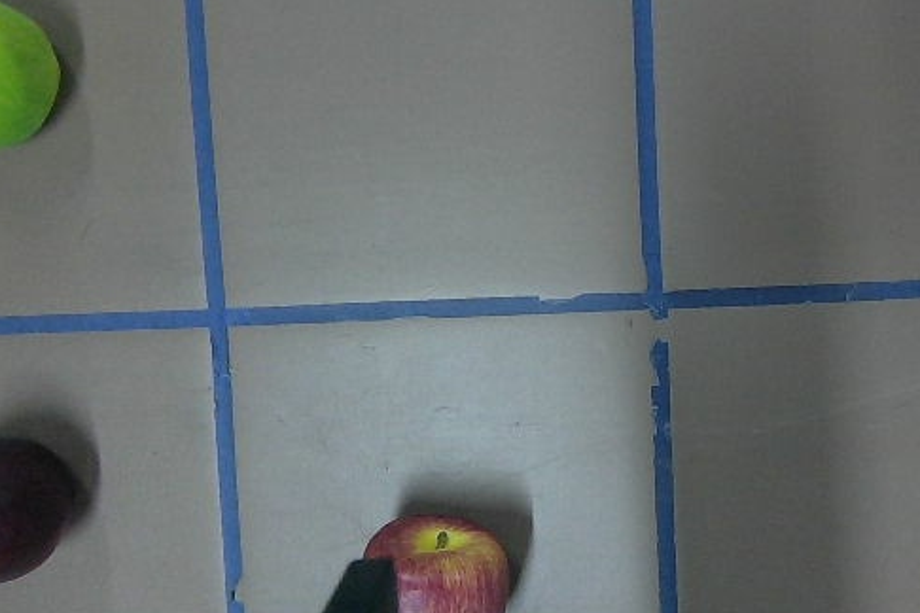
**Which way, right or left, would the green apple near (21, 70) travel in the picture if someone kicked it straight at the red apple near (449, 562)?
A) right B) left**
A

**Scanning the photo from top to bottom, do you reach the red apple near (449, 562) after the green apple near (21, 70)?
A) no B) yes**
B

**If this photo were flipped top-to-bottom, would the green apple near (21, 70) appear to the left or right of the red apple near (449, 562)?
A) right B) left**
B

**Would the dark purple apple near (29, 487) be right of centre in a horizontally flipped copy of this image?
A) yes B) no**
A

